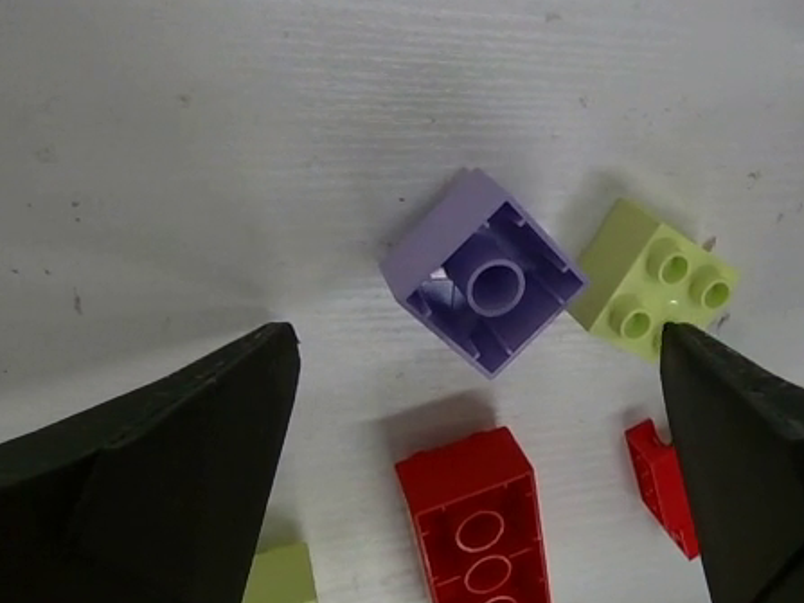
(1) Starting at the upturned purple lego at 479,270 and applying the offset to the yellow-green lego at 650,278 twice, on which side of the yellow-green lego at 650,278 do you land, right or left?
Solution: Right.
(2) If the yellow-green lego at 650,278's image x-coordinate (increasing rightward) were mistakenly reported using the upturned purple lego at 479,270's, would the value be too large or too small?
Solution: Too small.
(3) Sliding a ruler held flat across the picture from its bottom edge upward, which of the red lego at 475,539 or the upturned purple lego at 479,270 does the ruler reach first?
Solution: The red lego.
